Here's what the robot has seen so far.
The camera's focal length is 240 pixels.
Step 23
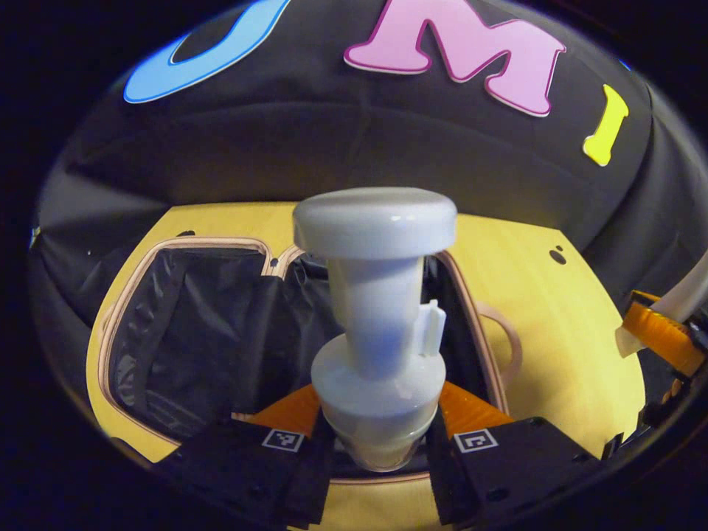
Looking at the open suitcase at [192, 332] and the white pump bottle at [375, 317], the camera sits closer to the white pump bottle.
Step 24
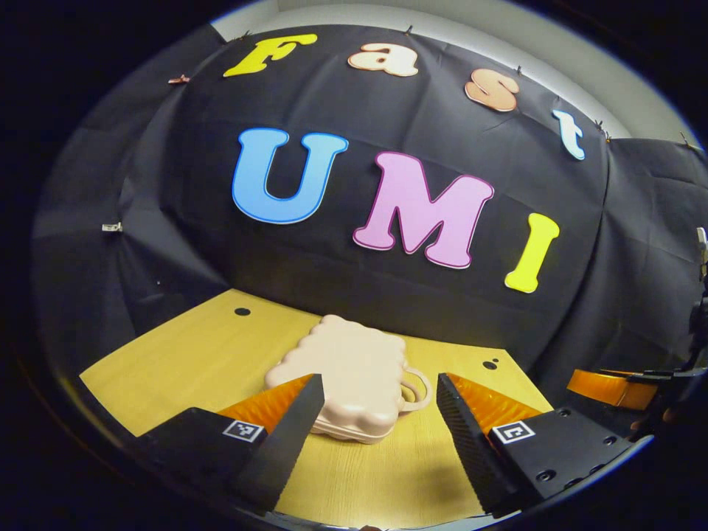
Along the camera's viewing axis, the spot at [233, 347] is 521 millimeters out.
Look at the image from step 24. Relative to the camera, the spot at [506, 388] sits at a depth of 523 millimeters.
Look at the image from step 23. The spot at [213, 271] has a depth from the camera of 285 millimeters.
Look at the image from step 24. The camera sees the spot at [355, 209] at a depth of 626 millimeters.
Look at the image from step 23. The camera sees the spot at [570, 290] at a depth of 364 millimeters.
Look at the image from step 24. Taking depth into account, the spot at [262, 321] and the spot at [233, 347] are 165 millimeters apart.
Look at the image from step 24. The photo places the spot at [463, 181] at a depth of 568 millimeters.
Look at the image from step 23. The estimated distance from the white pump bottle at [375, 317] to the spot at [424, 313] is 26 millimeters.
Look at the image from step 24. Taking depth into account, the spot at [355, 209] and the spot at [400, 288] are 289 millimeters apart.
